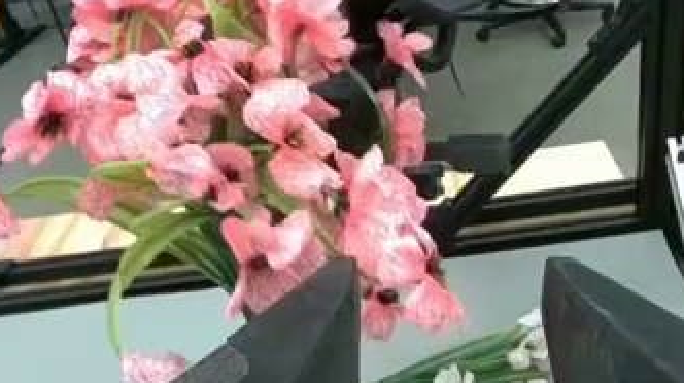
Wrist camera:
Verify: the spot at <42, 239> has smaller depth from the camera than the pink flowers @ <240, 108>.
No.

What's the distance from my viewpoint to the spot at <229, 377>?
~6.9 centimetres.

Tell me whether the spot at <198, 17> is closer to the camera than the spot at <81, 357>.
Yes.

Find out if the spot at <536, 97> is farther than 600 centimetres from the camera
No.

